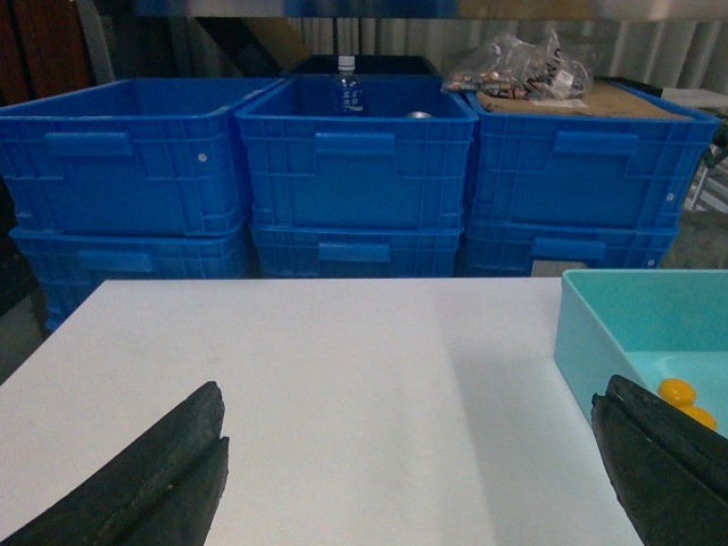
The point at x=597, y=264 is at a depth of 695 mm.
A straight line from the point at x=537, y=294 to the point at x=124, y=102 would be 791 mm long.
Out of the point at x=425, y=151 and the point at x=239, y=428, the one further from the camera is the point at x=425, y=151.
